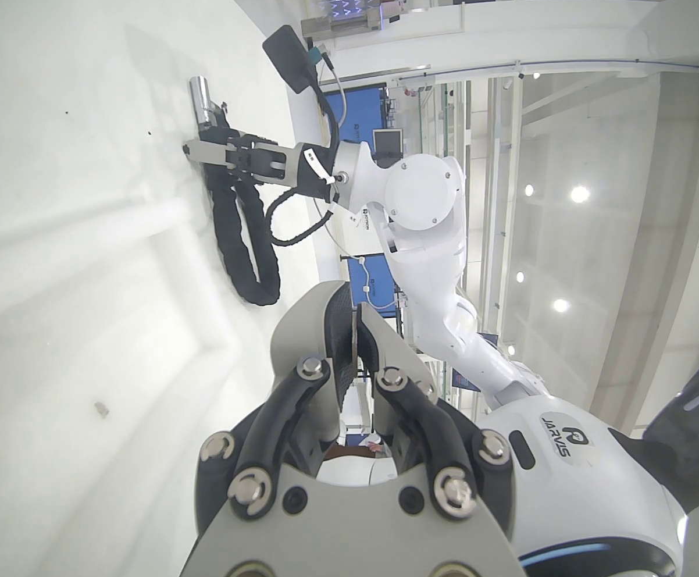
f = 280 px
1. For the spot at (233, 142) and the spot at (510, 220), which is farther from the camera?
It would be the spot at (510, 220).
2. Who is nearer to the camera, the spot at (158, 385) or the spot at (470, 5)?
It's the spot at (158, 385).
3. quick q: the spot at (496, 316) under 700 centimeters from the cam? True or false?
True
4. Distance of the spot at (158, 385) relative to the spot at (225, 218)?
Around 20.6 centimeters.
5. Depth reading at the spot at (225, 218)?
Around 34.2 centimeters.
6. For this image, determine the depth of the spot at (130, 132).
About 23.3 centimeters from the camera.
